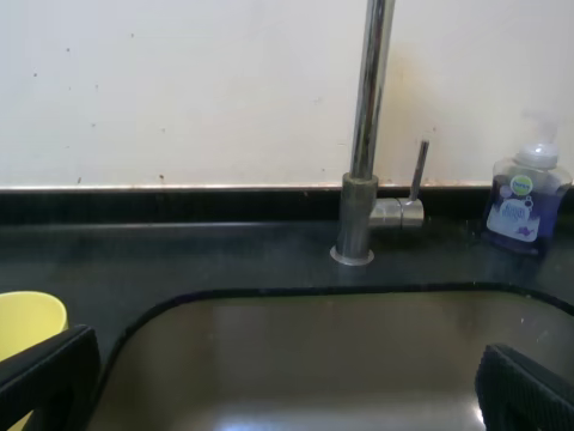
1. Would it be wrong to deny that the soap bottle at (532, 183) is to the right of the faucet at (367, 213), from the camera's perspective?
yes
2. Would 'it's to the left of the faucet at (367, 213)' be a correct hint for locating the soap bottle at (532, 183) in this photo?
no
